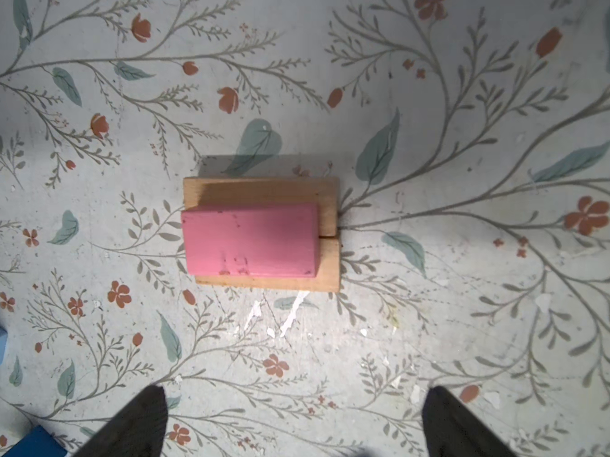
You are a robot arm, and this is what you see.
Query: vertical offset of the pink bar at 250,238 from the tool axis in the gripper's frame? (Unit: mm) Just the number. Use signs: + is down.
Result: -24
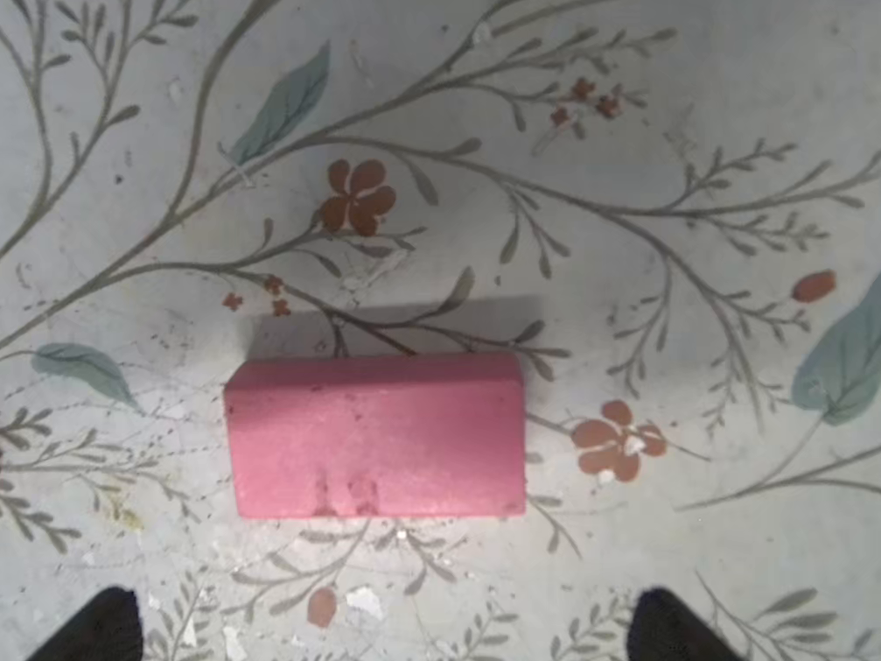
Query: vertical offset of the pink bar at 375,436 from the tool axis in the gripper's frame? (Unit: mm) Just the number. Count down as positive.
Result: -9
